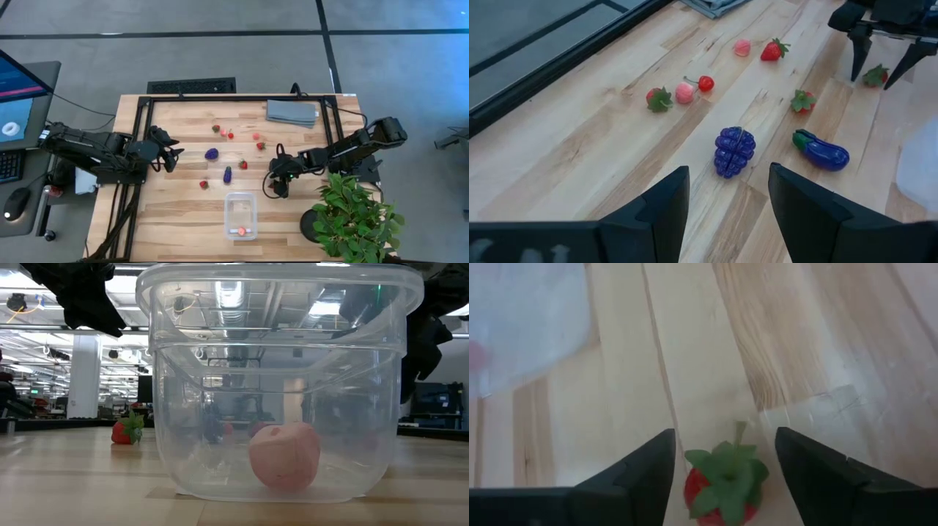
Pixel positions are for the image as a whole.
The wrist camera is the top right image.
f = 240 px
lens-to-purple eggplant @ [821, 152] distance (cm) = 30.3
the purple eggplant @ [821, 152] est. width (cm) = 3.2
